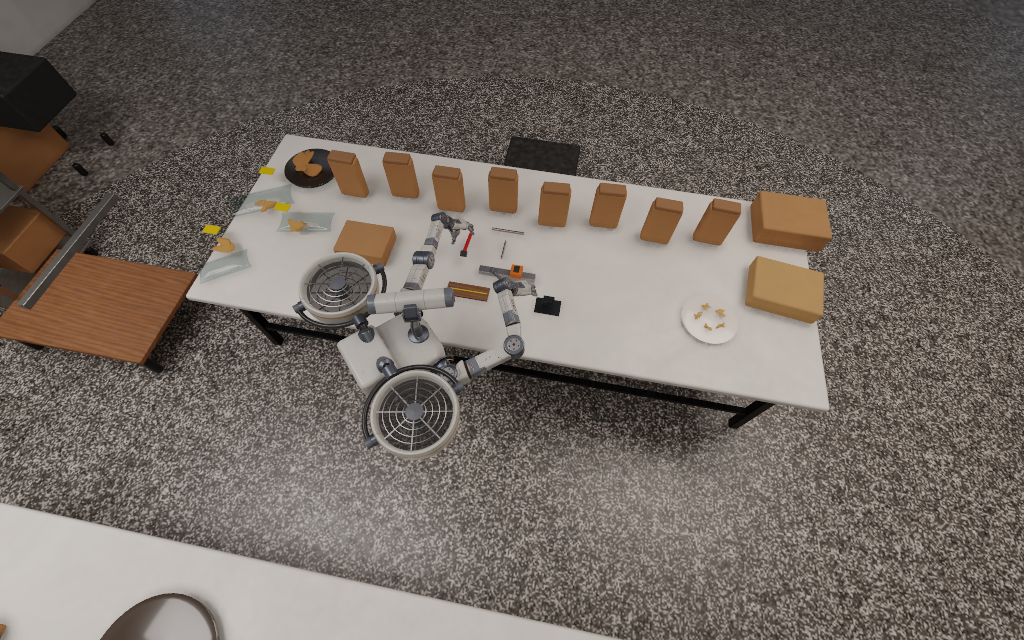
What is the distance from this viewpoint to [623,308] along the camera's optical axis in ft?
7.827

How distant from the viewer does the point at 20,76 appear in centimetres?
320.5

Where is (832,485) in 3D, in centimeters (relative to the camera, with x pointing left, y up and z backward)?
(-184.9, -95.5, -269.1)

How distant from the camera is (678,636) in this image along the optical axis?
7.646ft

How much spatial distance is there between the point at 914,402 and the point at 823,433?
0.673 meters

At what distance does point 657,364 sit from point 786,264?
2.935ft

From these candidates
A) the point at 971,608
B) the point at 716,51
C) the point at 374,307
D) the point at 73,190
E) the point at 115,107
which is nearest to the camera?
the point at 374,307

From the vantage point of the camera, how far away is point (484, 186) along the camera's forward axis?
278.1cm

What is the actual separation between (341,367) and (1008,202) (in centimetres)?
532.5

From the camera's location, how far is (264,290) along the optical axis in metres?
2.409

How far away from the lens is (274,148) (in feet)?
13.000

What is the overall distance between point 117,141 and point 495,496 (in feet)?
14.247

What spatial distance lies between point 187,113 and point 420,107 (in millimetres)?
2067

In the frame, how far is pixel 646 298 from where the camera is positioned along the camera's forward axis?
7.928ft

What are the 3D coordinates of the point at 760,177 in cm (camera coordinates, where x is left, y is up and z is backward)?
(-206.4, 118.3, -387.3)

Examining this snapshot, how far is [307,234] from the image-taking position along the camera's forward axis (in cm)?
258.9

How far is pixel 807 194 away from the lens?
378.8cm

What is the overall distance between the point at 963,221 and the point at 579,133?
311.4 cm

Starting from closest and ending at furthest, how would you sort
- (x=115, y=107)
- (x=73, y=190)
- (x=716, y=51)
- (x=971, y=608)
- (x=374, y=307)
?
(x=374, y=307) → (x=971, y=608) → (x=73, y=190) → (x=115, y=107) → (x=716, y=51)

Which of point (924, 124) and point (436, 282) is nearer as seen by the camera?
point (436, 282)

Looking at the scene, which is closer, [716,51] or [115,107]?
[115,107]

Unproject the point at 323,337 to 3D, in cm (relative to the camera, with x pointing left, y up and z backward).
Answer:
(114.2, -10.6, -282.5)

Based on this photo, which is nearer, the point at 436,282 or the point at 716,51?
the point at 436,282
